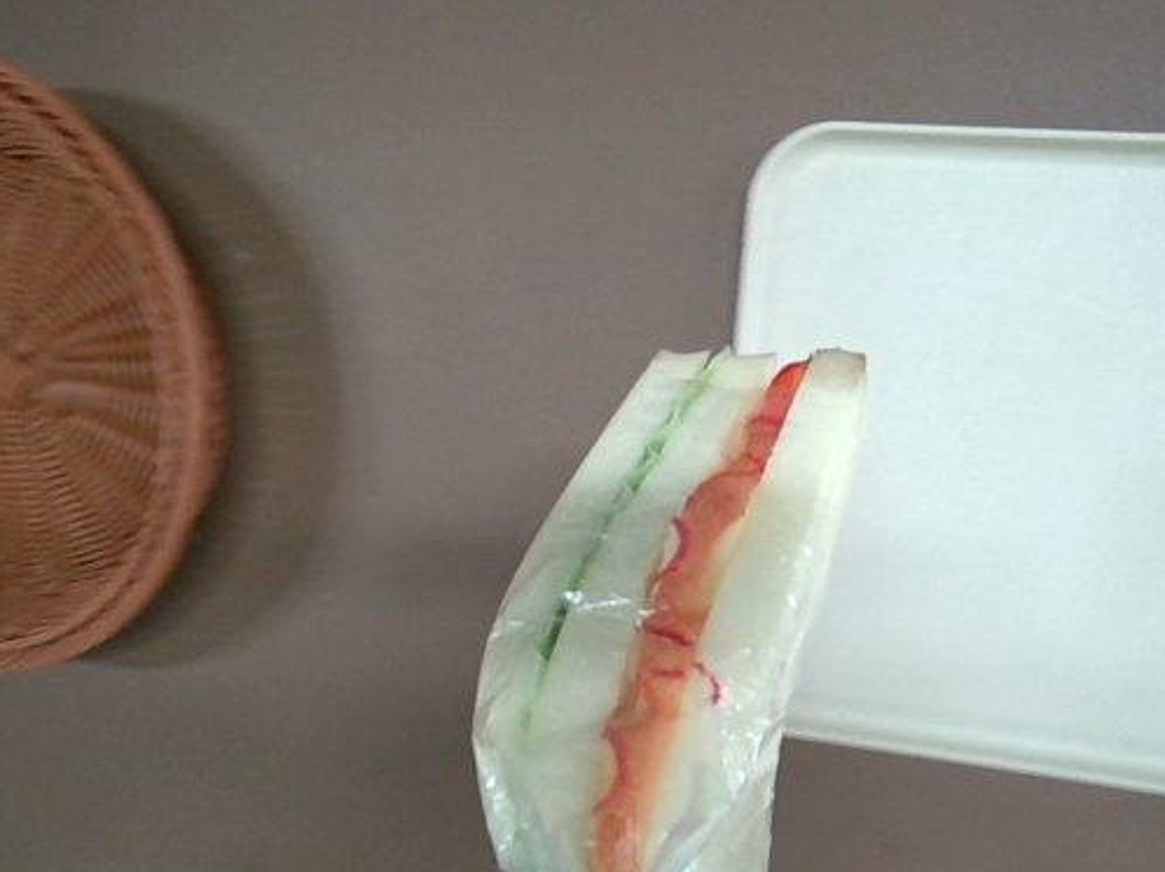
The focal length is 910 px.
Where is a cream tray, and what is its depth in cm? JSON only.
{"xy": [1133, 419], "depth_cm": 37.5}
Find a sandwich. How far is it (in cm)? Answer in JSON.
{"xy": [665, 632], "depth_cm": 14.0}
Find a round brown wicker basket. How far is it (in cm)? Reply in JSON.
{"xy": [45, 396], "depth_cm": 46.9}
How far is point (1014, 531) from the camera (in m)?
0.393
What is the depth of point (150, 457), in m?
0.461
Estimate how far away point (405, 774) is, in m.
0.486
